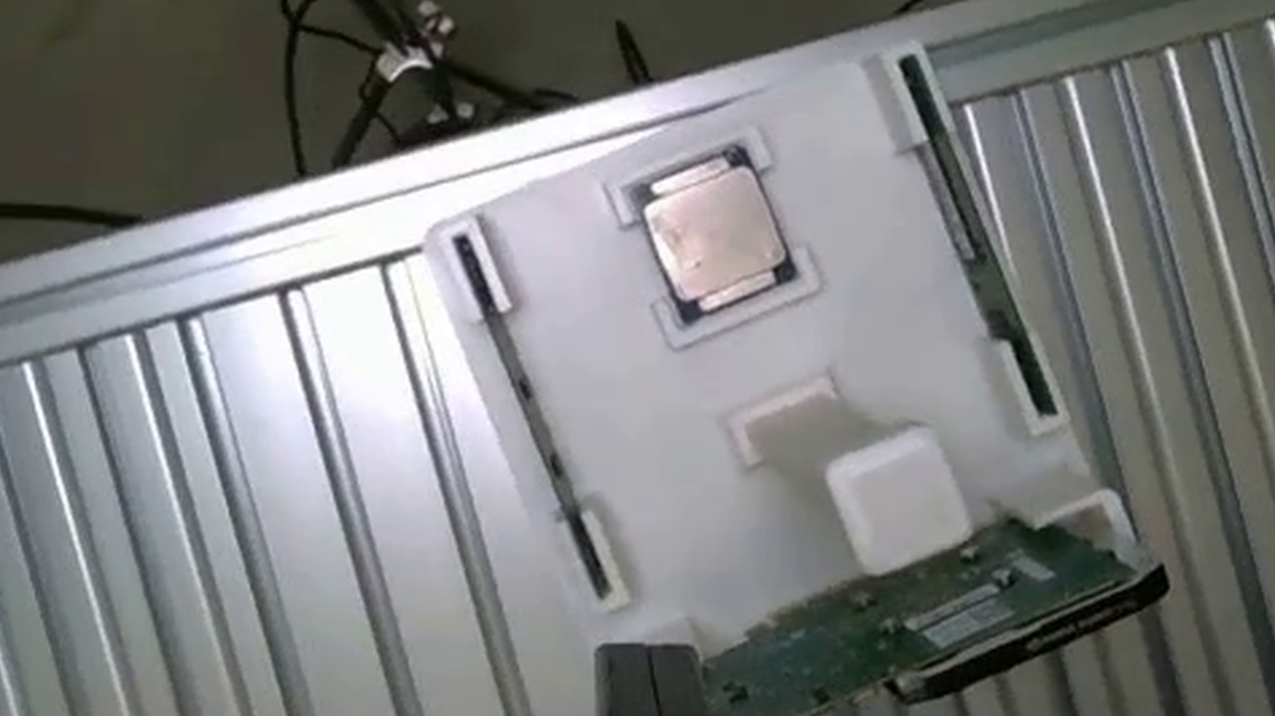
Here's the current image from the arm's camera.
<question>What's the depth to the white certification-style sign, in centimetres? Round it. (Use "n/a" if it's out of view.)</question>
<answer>n/a</answer>
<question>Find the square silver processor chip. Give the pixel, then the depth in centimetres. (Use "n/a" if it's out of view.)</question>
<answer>(711,235), 37 centimeters</answer>
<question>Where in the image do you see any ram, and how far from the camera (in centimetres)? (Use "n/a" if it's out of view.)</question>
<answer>(934,606), 34 centimeters</answer>
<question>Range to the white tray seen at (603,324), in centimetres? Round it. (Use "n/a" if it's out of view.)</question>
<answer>The depth is 39 centimeters.</answer>
